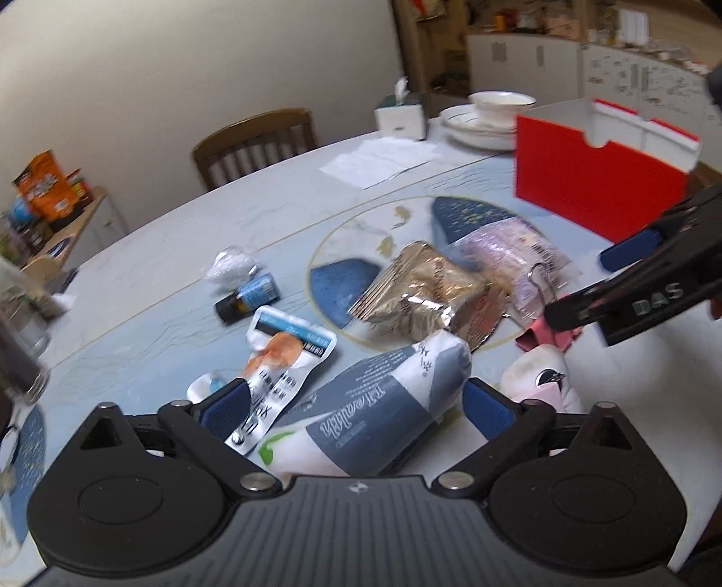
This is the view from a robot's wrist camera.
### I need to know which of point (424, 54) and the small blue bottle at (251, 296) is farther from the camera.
Point (424, 54)

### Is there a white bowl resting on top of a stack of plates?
Yes, there is

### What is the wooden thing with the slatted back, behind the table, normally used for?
Sitting on

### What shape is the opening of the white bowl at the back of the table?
The bowl's opening is round.

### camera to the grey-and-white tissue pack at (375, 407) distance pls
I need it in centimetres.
About 14.1 centimeters

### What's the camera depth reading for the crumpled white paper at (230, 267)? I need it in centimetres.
About 32.9 centimeters

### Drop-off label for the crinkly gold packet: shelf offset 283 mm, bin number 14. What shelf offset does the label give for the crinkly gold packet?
283 mm

